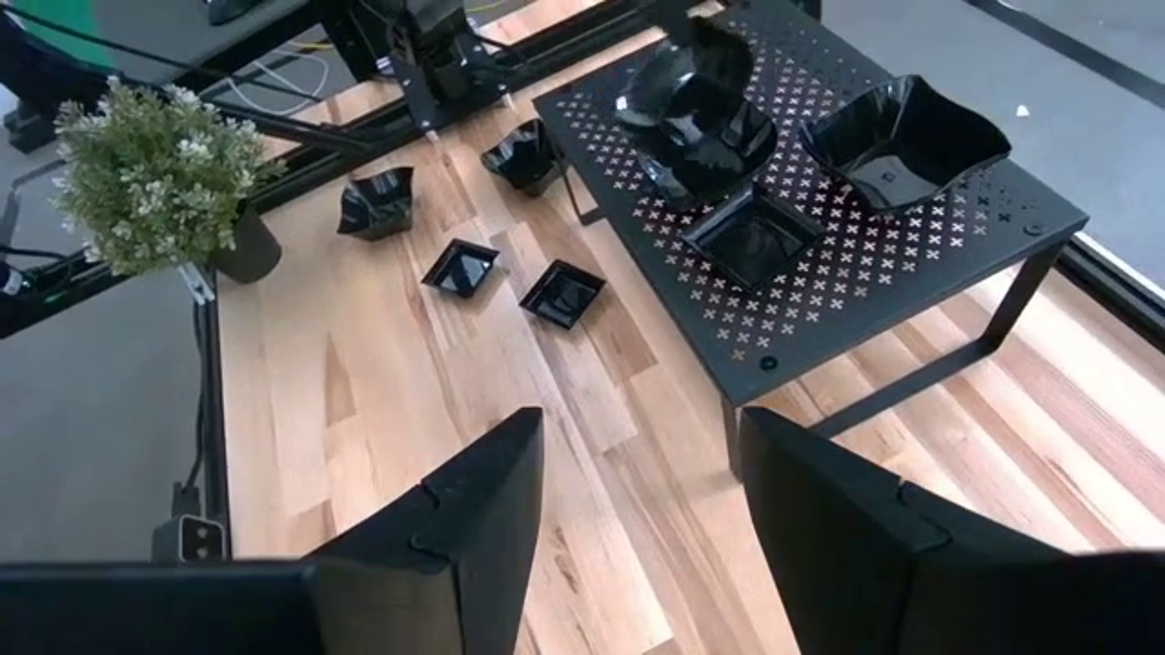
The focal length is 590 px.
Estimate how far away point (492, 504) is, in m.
0.069
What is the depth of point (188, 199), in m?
0.547
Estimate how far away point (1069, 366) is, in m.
0.434
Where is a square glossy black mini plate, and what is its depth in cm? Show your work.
Location: (565, 292)
Endpoints: (544, 317), (581, 271)
Apparent size = √((581 - 544)² + (317 - 271)²) = 59 px
Actual size ≈ 5.8 cm
Distance = focal length × actual size / apparent size = 590 × 5.8 / 59 = 58.0 cm
